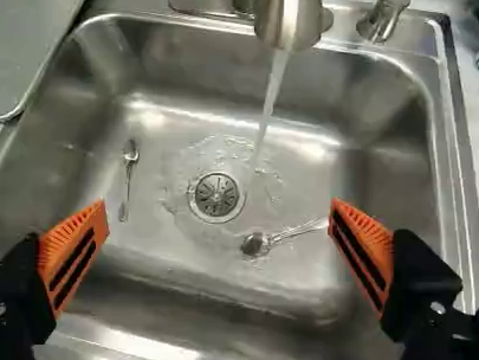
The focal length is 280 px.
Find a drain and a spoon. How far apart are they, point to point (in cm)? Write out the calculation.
Drain: pixel (217, 201), depth ≈ 55.3 cm
Spoon: pixel (129, 150), depth ≈ 57.3 cm
Gap in the image plane ≈ 20.3 cm
Depth gap = 57.3 - 55.3 = 2.0 cm
Straight-line distance = √(gap in the image plane² + depth gap²) = √(20.3² + 2.0²) = 20.4 cm
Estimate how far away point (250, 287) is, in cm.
48.5
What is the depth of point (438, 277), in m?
0.110
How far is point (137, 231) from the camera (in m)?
0.529
